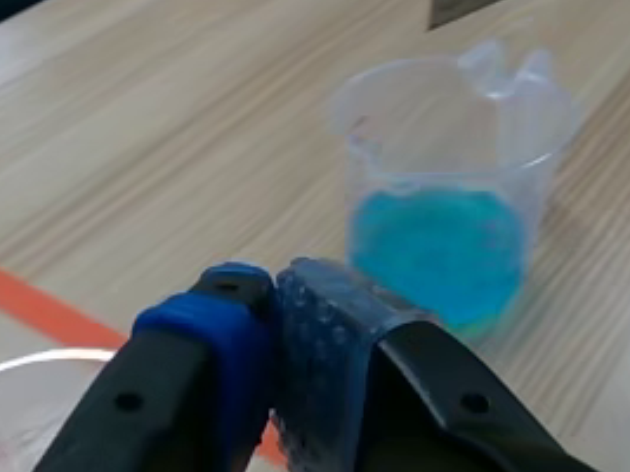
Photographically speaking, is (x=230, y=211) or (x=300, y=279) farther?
(x=230, y=211)

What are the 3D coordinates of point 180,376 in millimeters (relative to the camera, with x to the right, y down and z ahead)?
(-12, 13, 81)

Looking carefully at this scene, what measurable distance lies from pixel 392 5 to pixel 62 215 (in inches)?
12.03

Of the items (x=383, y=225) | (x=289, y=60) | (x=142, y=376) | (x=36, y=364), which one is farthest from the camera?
(x=289, y=60)

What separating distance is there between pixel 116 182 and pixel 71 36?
0.641 ft

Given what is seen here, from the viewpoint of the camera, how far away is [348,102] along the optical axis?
394mm

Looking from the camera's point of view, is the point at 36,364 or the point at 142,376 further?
the point at 36,364

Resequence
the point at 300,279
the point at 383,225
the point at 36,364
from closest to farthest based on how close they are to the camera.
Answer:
the point at 300,279 < the point at 36,364 < the point at 383,225

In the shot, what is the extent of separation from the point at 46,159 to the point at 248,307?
439 mm

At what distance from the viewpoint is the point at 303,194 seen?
479 mm

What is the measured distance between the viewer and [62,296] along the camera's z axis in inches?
16.40

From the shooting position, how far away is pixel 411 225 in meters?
0.361

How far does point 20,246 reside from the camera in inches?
17.57

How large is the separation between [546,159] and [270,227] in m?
0.149

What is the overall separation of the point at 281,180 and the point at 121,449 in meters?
0.422

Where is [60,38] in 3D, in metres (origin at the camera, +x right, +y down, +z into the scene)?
(-0.178, -0.137, 0.634)

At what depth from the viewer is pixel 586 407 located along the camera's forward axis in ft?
1.200

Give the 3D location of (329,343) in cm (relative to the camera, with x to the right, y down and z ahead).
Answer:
(0.1, 1.1, 9.7)

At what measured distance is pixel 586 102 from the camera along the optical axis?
0.549 m

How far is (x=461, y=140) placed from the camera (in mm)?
428

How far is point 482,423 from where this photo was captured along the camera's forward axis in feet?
0.253

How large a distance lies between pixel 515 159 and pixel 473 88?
36 mm
